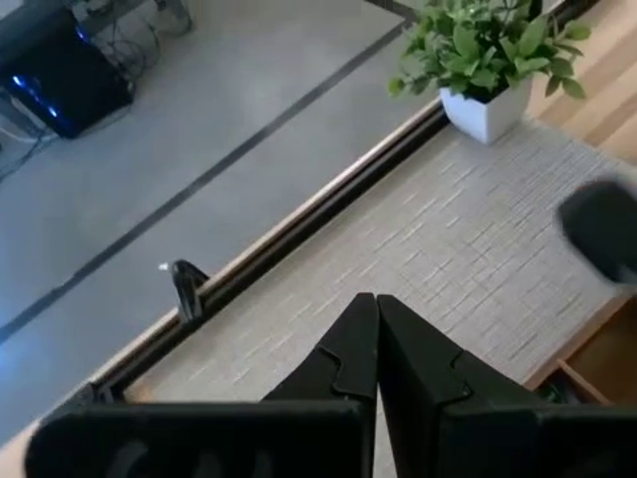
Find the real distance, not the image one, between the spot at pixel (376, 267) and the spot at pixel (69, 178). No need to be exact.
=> 2.5 m
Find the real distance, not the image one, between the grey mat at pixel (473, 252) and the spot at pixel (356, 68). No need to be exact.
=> 1.9 m
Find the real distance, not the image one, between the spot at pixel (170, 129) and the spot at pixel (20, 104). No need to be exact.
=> 1.0 m
